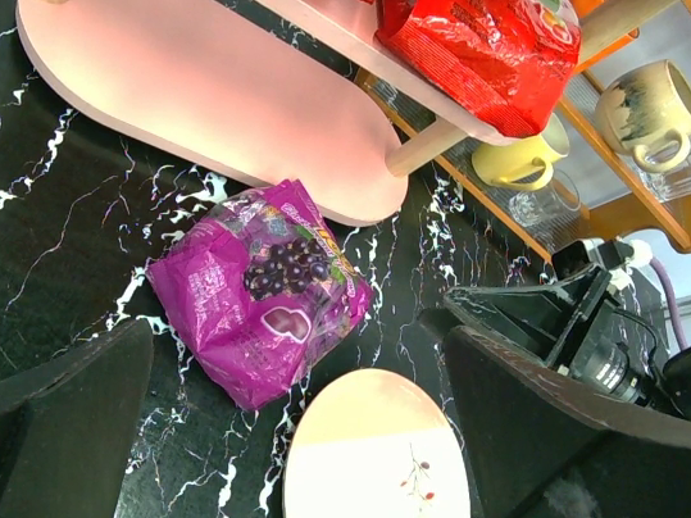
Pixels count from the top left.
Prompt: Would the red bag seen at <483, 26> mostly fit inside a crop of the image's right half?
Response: yes

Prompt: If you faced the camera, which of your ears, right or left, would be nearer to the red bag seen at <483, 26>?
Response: left

